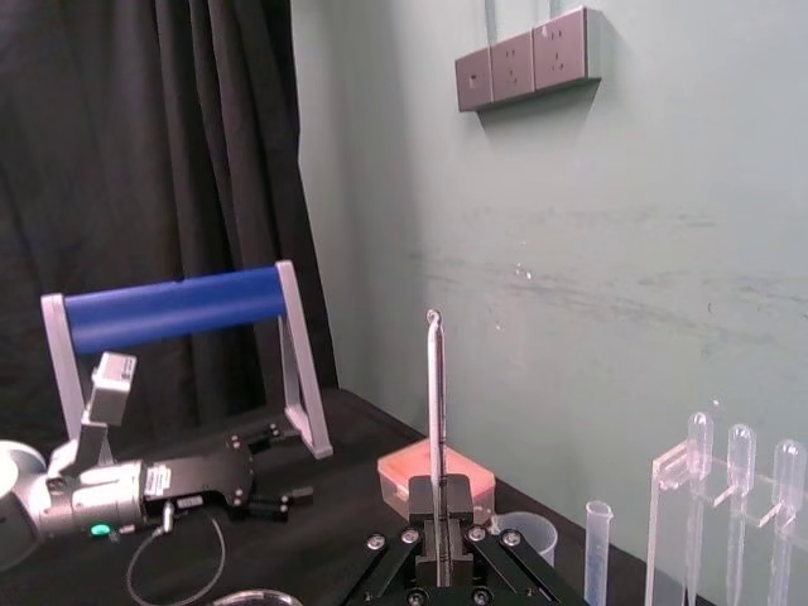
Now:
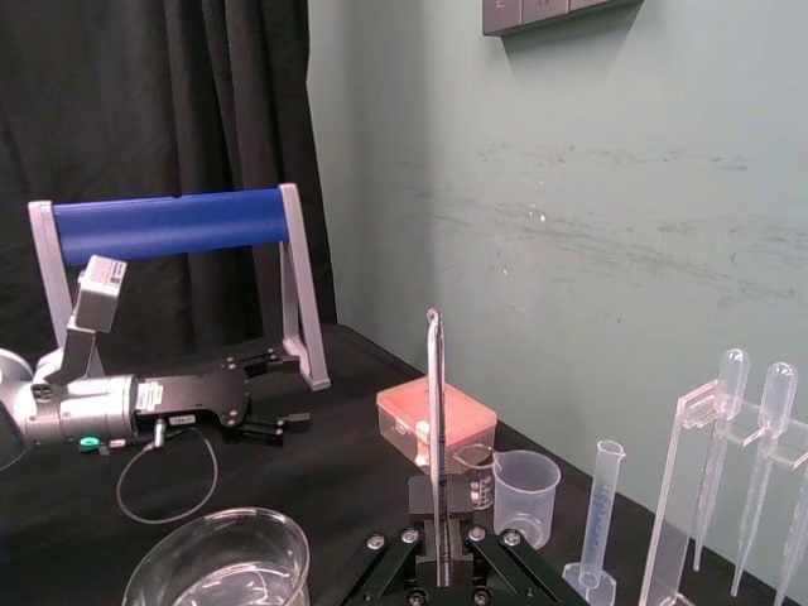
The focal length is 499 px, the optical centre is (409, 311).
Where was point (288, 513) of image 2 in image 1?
[294, 593]
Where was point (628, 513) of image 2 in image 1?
[625, 570]
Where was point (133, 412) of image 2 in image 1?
[142, 497]
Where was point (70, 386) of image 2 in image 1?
[82, 477]
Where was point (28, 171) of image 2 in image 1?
[36, 255]
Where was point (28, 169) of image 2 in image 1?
[36, 254]
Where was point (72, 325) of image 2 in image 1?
[86, 420]
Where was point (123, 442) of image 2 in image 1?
[132, 527]
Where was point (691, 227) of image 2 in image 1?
[667, 280]
